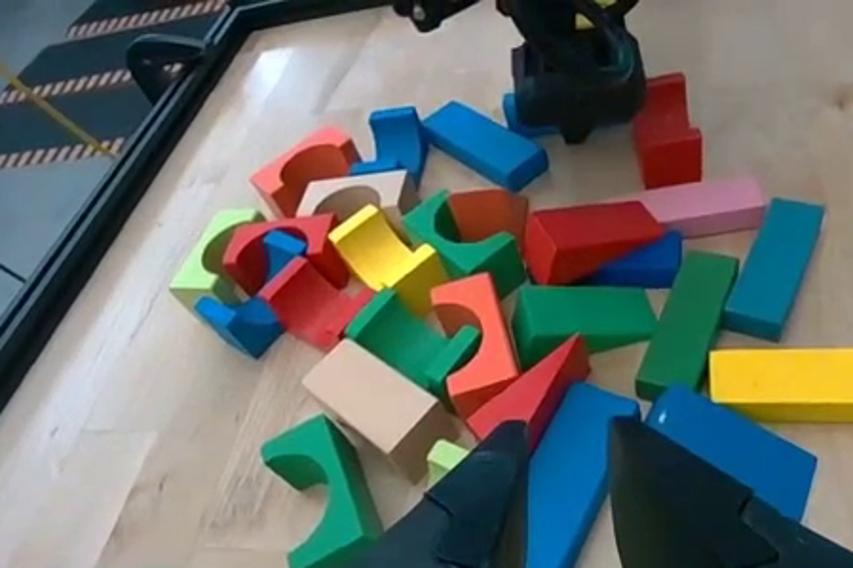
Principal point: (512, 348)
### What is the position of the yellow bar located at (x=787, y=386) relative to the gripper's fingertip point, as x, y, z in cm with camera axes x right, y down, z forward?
9.4, -0.5, 12.2

